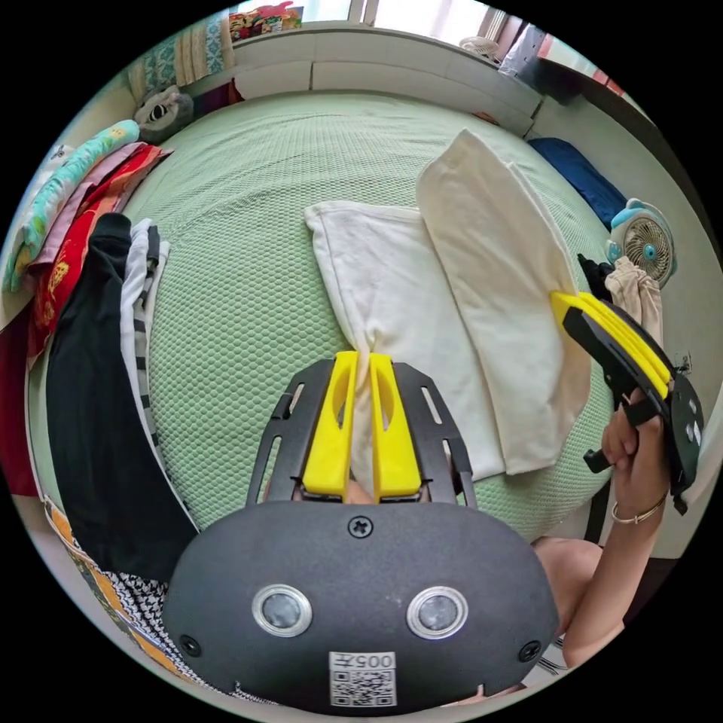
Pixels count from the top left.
Which one is closer to the lens, point (293,218) or point (216,377), in this image?
A: point (216,377)
B: point (293,218)
A
Estimate the camera's range to the white t-shirt at (392,301).
A: 0.078 meters
B: 0.049 meters
C: 0.124 meters
D: 0.198 meters
D
Give the depth of point (383,497) relative to the camera.
A: 0.061 meters
B: 0.105 meters
C: 0.180 meters
D: 0.036 meters
A
How far away does point (489,510) sit from the point where this was shot?
A: 0.298 meters
B: 0.161 meters
B
Along the viewing direction, how far away is point (299,324)?
A: 0.178 meters
B: 0.374 meters
A
Let me check the distance from point (293,218) to the white t-shirt at (392,301).
A: 0.150 meters
B: 0.252 meters
C: 0.089 meters
D: 0.053 meters
A
